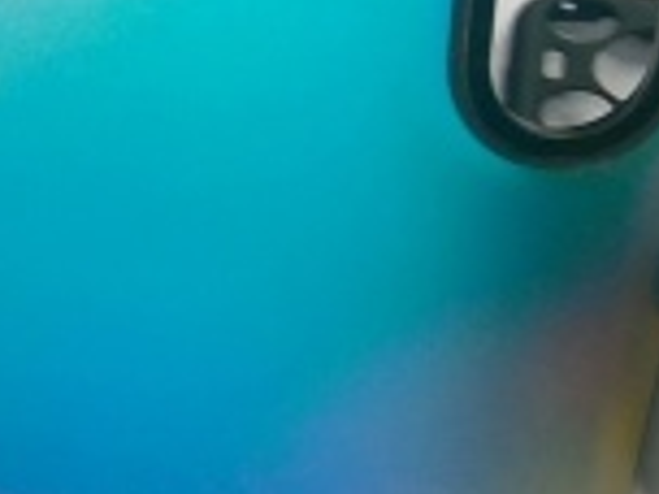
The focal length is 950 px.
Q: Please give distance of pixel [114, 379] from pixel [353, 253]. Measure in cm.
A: 2.1
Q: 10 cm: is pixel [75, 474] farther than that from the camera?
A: no
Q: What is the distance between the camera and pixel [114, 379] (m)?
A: 0.072
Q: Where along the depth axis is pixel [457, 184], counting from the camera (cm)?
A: 6.8
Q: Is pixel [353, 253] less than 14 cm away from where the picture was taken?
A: yes
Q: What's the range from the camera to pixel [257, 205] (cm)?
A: 6.6
